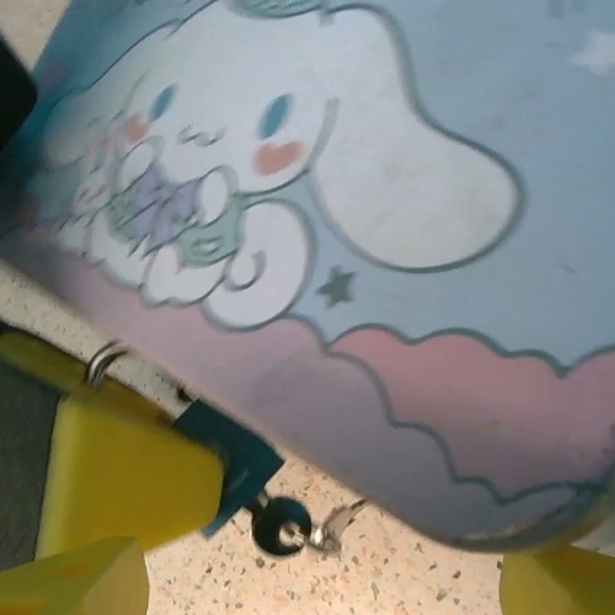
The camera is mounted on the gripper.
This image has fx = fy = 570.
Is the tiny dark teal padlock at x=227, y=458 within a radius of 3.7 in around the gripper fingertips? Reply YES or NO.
YES
